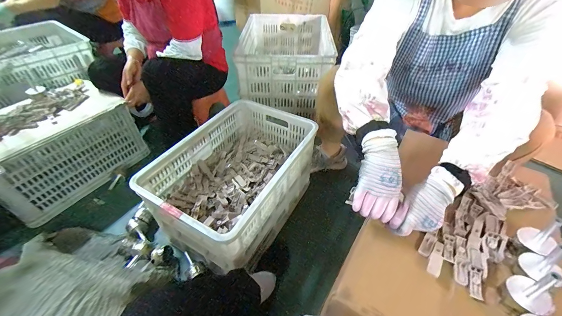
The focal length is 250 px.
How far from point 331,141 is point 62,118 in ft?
3.787

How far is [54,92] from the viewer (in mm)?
1193

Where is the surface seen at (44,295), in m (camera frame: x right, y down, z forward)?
(-0.618, 0.358, 0.644)

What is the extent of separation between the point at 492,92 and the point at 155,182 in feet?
3.022

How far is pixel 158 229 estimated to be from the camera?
0.911 metres

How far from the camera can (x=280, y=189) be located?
2.627ft

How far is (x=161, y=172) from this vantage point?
0.787 meters

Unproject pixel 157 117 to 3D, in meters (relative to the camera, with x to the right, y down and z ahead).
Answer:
(-0.682, -0.223, 1.358)

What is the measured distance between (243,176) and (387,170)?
0.555 m

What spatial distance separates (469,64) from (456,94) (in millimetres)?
85

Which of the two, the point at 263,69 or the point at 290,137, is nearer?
the point at 290,137

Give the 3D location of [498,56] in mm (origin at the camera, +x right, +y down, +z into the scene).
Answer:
(498, -232, 564)

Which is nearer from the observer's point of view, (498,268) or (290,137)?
(498,268)

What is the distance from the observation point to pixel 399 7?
58.1 cm

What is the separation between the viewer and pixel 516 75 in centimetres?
51.8

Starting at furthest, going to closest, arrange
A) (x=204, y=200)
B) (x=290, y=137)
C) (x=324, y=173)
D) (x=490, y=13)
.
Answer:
(x=324, y=173) → (x=290, y=137) → (x=204, y=200) → (x=490, y=13)

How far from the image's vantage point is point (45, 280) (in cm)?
67.5

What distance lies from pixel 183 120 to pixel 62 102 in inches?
22.27

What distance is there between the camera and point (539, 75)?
500mm

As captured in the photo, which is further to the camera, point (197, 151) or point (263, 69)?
point (263, 69)

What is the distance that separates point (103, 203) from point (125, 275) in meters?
0.620

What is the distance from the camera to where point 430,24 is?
618mm

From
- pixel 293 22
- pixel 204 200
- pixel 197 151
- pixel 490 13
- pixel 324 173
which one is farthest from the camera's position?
pixel 293 22
